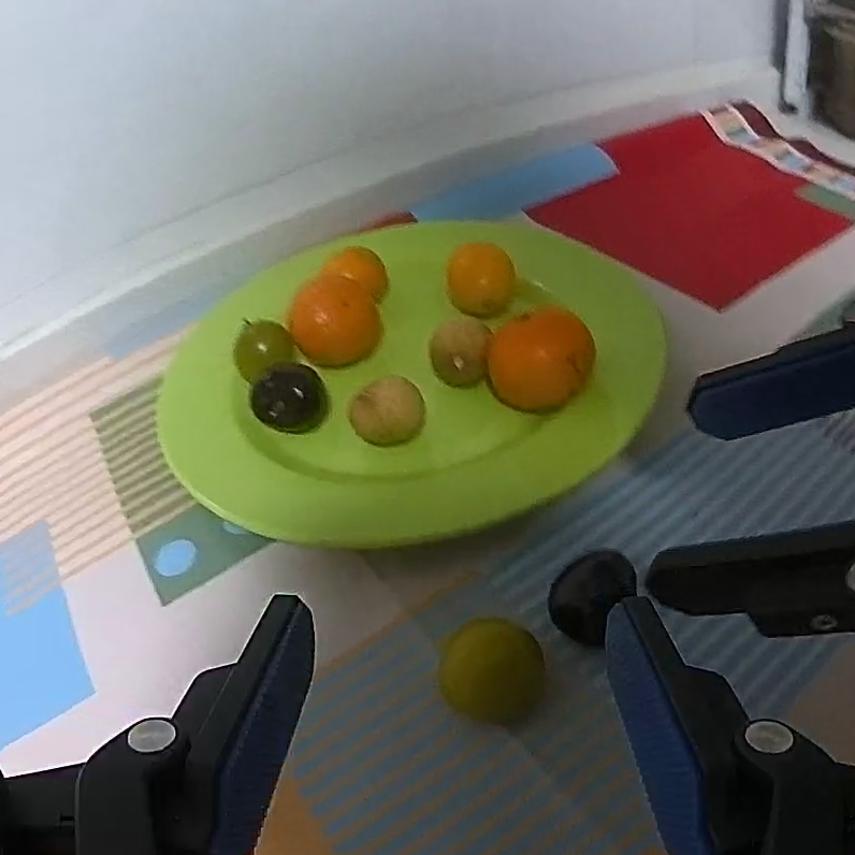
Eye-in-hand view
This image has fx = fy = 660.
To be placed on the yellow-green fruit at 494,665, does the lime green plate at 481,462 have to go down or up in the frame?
down

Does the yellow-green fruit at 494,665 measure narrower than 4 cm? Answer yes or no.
yes

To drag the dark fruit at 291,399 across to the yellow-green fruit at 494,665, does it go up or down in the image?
down

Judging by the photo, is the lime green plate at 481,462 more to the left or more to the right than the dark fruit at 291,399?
right

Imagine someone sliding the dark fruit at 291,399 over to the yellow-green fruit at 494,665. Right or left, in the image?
right

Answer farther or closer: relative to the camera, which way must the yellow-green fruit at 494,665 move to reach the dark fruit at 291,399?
farther

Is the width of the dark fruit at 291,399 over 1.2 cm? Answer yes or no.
yes

